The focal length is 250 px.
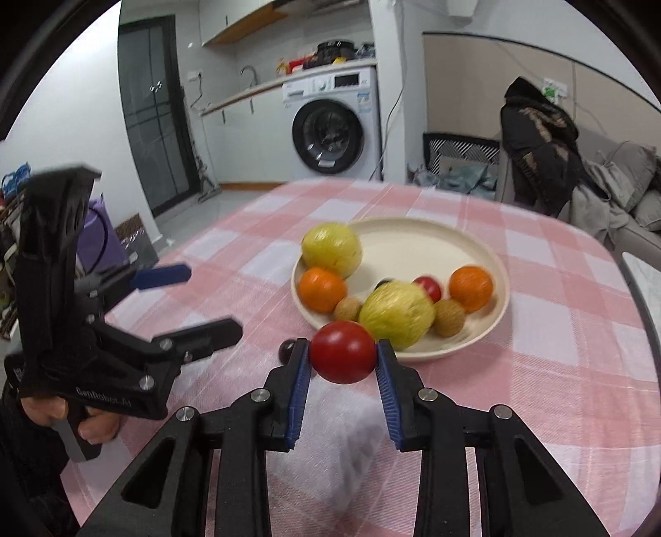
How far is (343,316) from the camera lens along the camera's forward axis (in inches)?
7.60

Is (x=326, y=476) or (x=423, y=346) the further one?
(x=423, y=346)

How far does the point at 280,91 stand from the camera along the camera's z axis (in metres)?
1.391

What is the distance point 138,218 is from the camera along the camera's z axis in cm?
122.9

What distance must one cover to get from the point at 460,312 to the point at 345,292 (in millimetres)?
98

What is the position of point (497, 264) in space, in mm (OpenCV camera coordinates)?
(156, -21, 220)

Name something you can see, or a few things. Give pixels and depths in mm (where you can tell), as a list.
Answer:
- table (558, 372)
- red tomato (342, 351): 108 mm

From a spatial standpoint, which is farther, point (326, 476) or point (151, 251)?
point (151, 251)

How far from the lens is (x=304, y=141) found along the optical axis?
4.765 feet

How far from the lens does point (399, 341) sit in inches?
6.60

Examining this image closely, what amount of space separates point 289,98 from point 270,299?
165.5 centimetres

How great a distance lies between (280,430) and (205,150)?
9.795ft

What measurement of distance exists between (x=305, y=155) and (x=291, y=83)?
1.773 ft

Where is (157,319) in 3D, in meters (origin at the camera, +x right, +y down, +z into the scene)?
(-0.223, 0.041, 0.246)

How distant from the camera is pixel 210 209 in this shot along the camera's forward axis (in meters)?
2.068

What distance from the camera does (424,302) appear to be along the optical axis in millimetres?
166

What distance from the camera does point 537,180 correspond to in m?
0.727

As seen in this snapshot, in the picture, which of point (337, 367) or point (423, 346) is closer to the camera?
point (337, 367)
